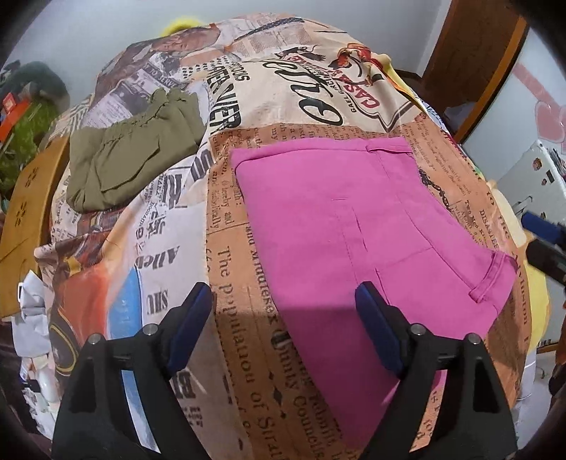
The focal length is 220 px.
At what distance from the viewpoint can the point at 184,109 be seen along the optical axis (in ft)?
0.91

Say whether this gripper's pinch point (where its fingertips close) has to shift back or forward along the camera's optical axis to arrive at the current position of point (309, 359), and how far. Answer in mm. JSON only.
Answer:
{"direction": "back", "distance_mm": 30}

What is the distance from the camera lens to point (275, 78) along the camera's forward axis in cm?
27.4

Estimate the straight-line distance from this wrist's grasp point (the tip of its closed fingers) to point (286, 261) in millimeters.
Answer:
16

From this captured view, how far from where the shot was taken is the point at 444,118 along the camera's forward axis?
1.22 meters

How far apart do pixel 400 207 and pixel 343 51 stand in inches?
15.96

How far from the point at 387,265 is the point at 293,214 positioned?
0.07 meters

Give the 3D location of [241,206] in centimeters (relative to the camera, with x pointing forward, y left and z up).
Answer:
(18.5, 3.6, 1.9)

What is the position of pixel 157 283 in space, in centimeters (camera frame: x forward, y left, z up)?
(13.8, 9.3, -4.1)

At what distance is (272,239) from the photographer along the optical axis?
134mm

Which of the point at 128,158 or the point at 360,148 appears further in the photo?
the point at 128,158

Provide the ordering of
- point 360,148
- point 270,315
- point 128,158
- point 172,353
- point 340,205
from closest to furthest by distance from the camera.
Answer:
point 172,353 → point 270,315 → point 340,205 → point 360,148 → point 128,158

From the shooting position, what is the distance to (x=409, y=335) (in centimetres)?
6.7

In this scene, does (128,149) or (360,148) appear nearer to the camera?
(360,148)

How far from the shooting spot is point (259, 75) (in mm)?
283

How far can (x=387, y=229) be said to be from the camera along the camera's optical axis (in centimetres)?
13.8

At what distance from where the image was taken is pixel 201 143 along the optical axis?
23.2 centimetres

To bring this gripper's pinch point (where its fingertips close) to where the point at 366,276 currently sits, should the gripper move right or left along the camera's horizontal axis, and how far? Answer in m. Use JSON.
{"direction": "right", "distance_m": 0.049}

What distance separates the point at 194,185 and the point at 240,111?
112mm

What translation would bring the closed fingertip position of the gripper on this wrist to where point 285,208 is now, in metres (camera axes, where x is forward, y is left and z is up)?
(0.014, -0.001, 0.048)

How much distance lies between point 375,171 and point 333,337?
133 mm

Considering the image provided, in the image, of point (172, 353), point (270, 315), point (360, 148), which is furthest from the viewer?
point (360, 148)

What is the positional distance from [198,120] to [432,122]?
15.10 inches

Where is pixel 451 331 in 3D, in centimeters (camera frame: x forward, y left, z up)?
(9.0, -10.0, -6.1)

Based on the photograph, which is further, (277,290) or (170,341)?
(277,290)

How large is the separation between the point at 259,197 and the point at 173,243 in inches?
3.12

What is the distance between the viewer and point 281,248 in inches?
5.11
